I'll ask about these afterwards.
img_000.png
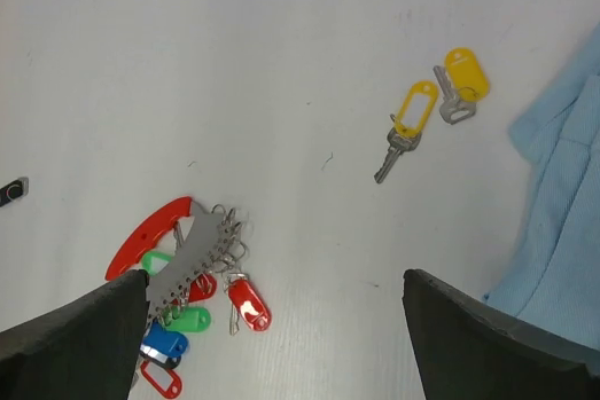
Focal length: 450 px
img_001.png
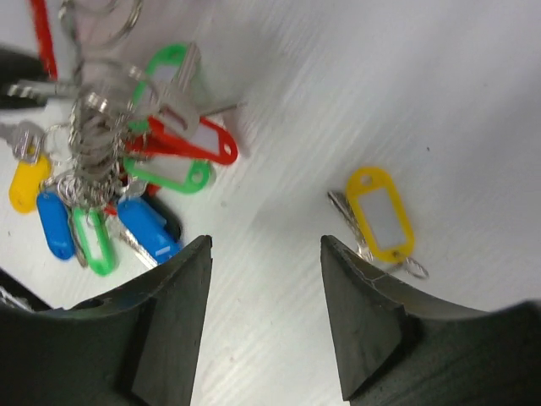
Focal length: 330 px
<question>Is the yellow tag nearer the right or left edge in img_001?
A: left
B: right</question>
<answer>A</answer>
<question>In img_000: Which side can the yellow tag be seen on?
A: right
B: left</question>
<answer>A</answer>
